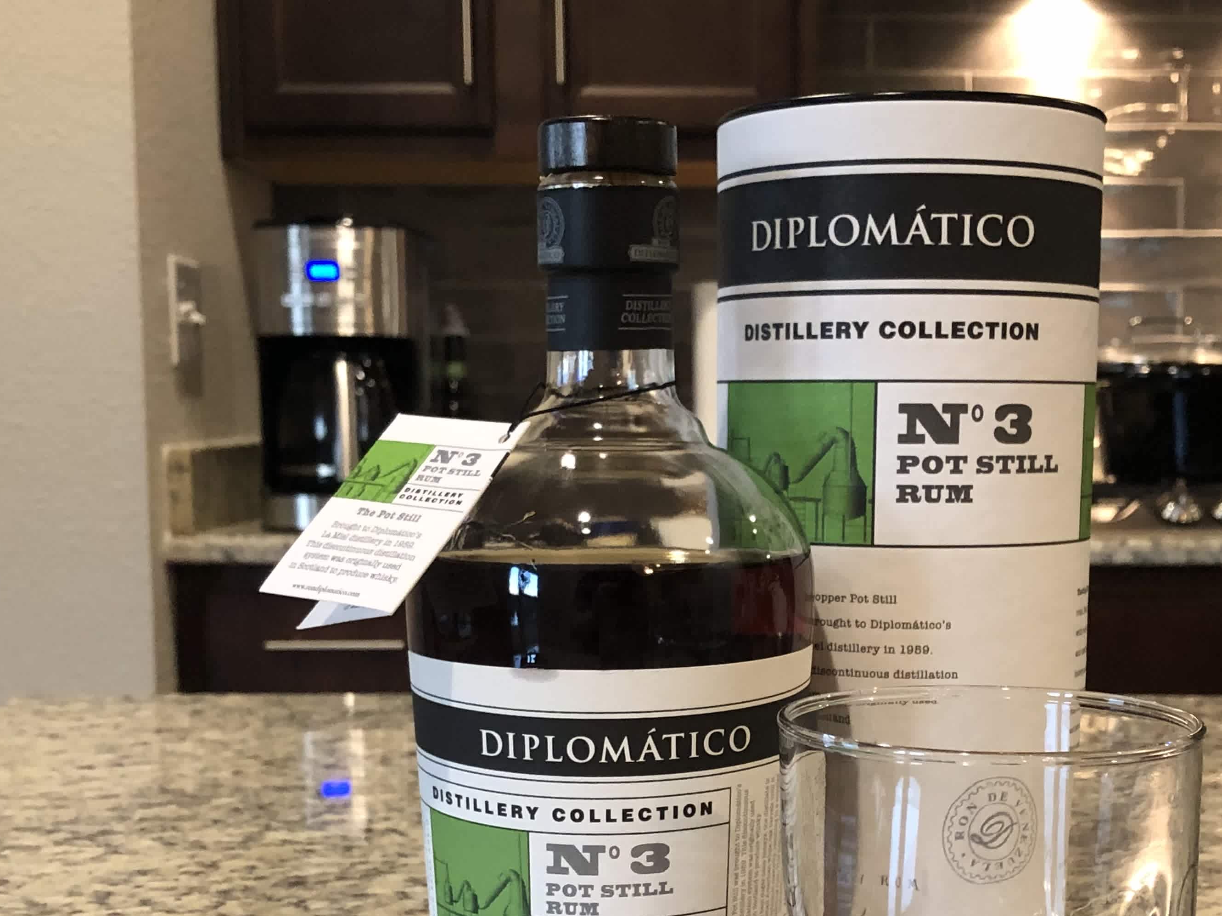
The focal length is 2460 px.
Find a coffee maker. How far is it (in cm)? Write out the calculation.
Position in the image: (333, 352)
Edge pixels: (299, 529), (353, 222)
Apparent size = √((353 − 299)² + (529 − 222)²) = 312 px
Actual size ≈ 34.4 cm
Depth = focal length × actual size / apparent size = 2460 × 34.4 / 312 = 271.2 cm
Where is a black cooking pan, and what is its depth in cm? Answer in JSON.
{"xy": [1203, 412], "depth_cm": 276.8}
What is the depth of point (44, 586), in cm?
255.3
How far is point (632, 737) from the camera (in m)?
1.125
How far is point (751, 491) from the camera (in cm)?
116.4
